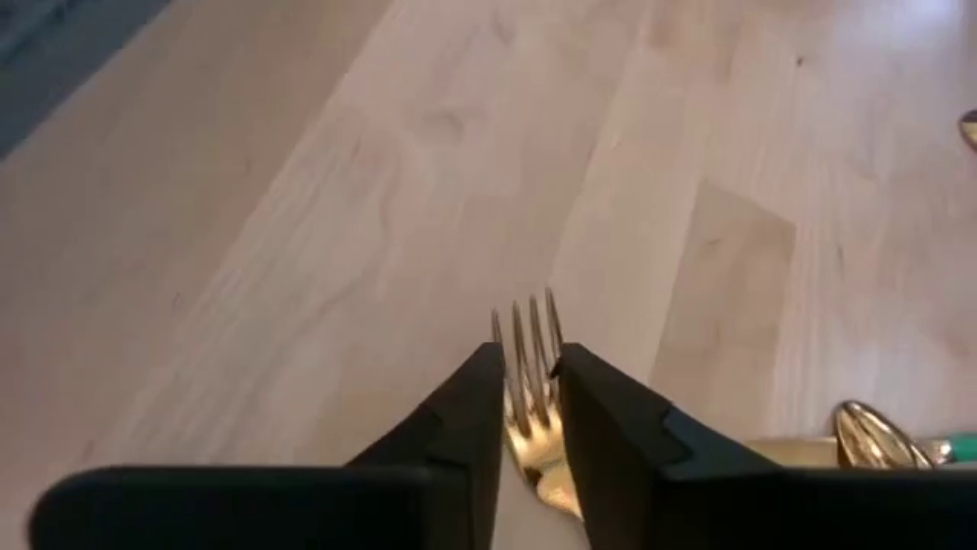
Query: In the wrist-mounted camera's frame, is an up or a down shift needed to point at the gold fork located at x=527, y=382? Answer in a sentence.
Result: To point right at the gold fork located at x=527, y=382, the image-frame shift for the gripper is down.
